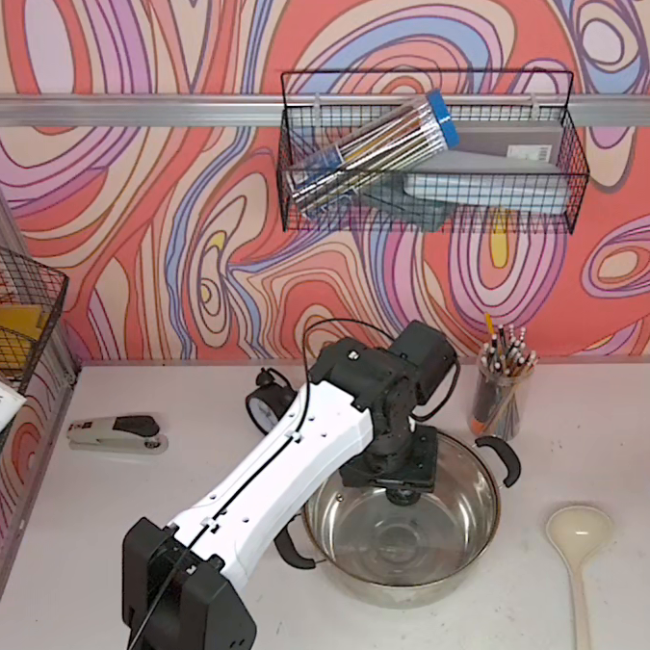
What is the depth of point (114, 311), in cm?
118.1
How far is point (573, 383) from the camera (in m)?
1.226
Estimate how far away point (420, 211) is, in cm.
83.7
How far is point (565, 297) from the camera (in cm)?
116.8
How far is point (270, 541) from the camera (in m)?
0.552
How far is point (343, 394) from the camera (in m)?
0.586
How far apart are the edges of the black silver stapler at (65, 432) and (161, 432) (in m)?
0.155
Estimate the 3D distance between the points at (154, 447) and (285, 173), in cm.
50.3
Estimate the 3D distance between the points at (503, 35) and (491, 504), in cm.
58.6
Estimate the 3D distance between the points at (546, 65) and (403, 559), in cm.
68.0
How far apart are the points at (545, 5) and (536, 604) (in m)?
0.751
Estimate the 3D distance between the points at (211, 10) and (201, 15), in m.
0.013
